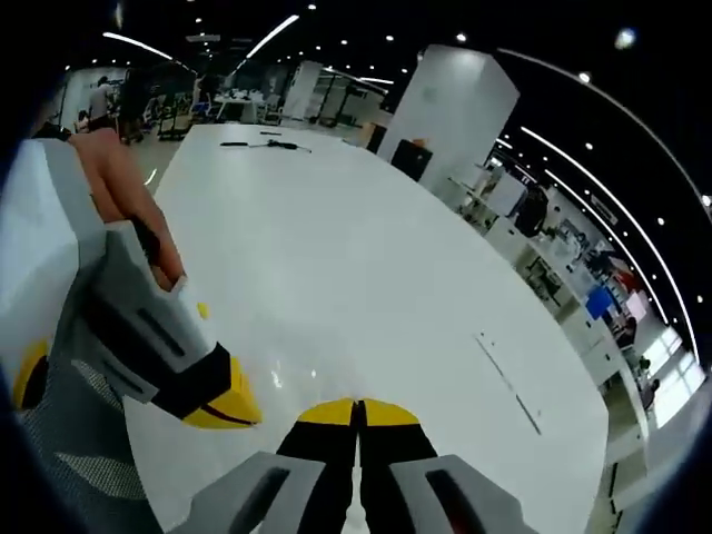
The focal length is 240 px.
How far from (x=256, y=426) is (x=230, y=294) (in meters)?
0.179

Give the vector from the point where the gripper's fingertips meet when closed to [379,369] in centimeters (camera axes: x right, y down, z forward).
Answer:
(2.0, 6.2, 17.5)

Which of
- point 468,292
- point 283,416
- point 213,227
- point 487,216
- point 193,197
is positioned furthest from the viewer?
point 487,216

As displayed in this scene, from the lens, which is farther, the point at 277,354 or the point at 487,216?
the point at 487,216

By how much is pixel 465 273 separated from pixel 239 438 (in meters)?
0.635

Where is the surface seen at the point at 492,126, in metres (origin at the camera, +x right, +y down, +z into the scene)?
(1.605, -1.870, 1.979)

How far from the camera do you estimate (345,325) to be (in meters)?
0.335

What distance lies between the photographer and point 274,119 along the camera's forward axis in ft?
12.752

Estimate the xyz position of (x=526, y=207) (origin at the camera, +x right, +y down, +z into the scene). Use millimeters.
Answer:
(1624, -730, 1736)

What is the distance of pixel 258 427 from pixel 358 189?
2.397 feet

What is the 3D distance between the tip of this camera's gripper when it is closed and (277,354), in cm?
17.4

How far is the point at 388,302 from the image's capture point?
15.98 inches

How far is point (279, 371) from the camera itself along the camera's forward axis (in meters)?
0.249

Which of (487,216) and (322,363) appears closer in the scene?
(322,363)

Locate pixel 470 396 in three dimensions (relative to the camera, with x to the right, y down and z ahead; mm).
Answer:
(183, 183, 318)

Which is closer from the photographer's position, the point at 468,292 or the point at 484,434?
the point at 484,434

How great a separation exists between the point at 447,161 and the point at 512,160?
315.3 centimetres

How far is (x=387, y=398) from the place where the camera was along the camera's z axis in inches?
10.80

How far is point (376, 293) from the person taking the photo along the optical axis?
0.411 meters

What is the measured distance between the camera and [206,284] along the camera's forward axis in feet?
0.930

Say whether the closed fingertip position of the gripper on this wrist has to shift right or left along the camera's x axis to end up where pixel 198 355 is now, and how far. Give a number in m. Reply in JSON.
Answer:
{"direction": "left", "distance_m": 0.077}

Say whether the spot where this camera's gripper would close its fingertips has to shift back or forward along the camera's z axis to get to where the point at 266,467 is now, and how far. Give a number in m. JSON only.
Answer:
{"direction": "back", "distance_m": 0.081}

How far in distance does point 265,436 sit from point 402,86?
3.461 meters

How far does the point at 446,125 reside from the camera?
1.940m

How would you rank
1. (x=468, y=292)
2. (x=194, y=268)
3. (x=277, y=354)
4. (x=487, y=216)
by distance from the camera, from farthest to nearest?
(x=487, y=216)
(x=468, y=292)
(x=194, y=268)
(x=277, y=354)

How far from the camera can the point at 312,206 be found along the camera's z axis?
546 millimetres

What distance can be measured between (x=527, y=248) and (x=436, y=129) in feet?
5.027
